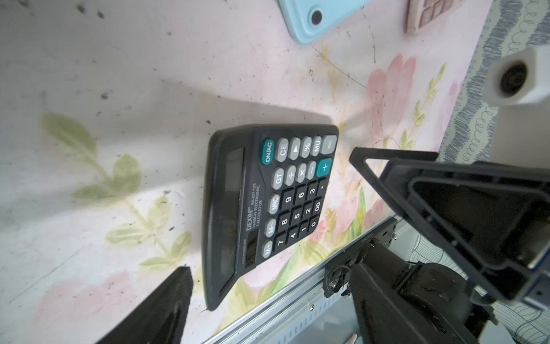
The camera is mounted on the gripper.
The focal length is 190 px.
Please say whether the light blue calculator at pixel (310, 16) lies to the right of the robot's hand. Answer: Yes
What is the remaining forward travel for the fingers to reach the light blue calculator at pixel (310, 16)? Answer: About 97 millimeters
